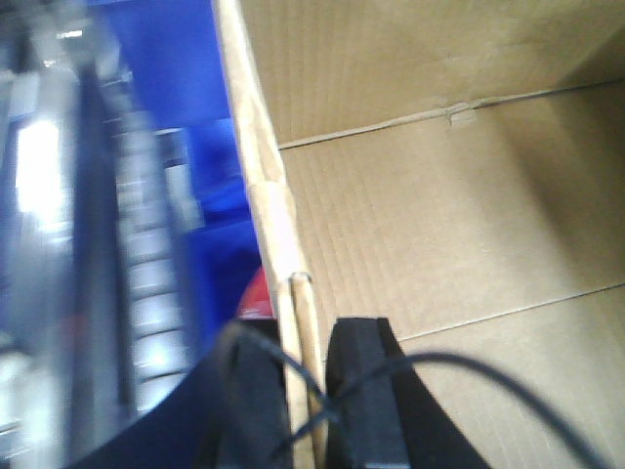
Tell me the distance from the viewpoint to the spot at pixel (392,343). roughly 9.8 cm
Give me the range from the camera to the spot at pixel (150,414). roughly 7.7 cm
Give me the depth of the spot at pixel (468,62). roughly 31.3 cm
